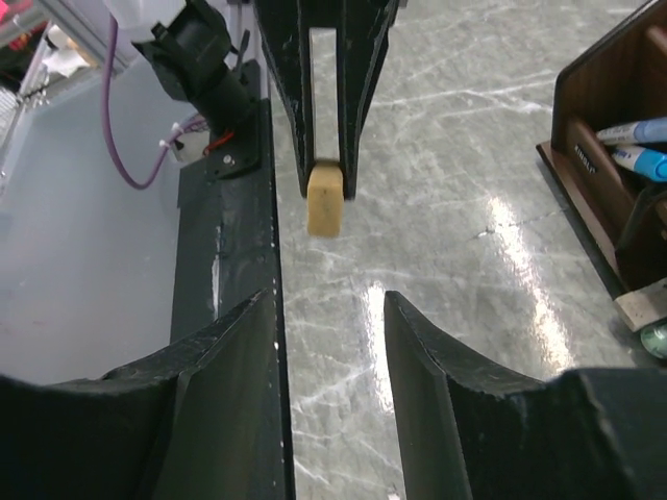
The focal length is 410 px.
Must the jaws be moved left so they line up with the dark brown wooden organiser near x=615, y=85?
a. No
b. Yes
a
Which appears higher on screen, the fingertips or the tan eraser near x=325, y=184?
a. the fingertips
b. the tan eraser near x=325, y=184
b
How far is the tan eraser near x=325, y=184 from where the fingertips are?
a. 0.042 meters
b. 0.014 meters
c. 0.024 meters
a
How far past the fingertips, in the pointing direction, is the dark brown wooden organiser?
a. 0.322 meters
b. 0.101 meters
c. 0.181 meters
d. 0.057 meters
c
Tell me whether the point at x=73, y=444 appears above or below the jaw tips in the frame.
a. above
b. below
b
